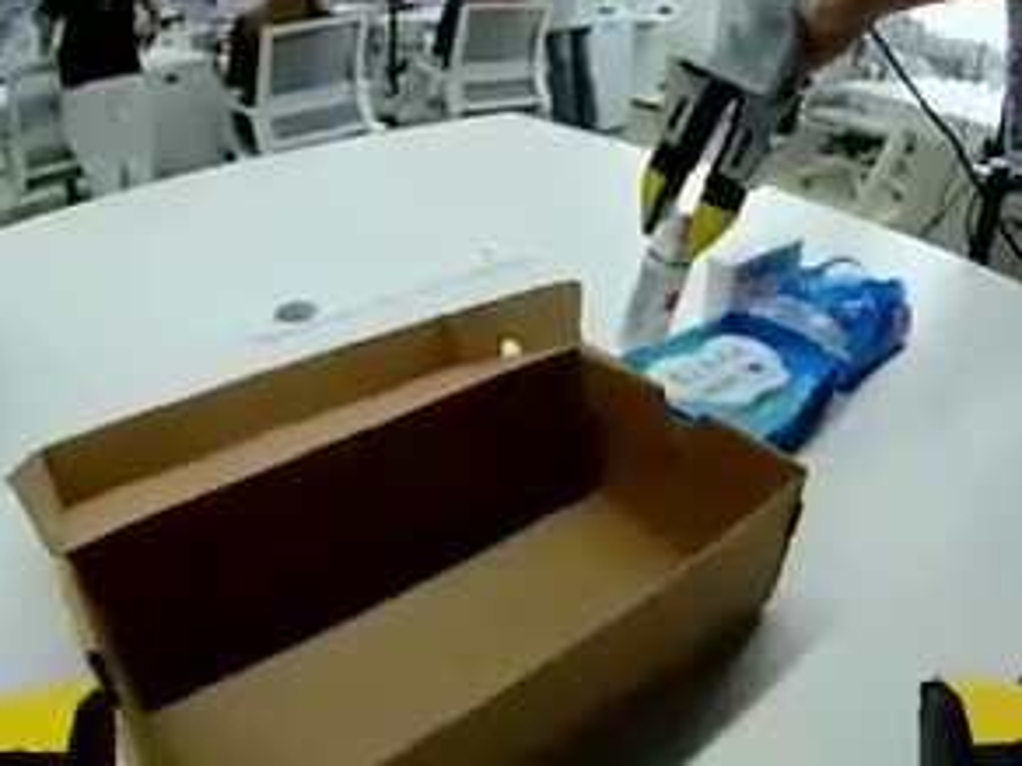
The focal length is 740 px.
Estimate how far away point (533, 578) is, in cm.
37.2
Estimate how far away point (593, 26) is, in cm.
366.9
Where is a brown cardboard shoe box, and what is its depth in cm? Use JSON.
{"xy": [376, 568], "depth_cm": 36.4}
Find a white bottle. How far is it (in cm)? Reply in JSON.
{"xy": [656, 295], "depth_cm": 51.0}
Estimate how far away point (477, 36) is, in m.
3.004
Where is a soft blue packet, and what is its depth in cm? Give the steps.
Location: (743, 372)
Endpoints: (667, 342), (822, 408)
Span in the image = √((822 − 667)² + (408 − 342)²) = 168 px
Real span ≈ 11.8 cm
Distance from the camera = focal length × real span ÷ span in the image = 740 × 11.8 ÷ 168 = 52.0 cm
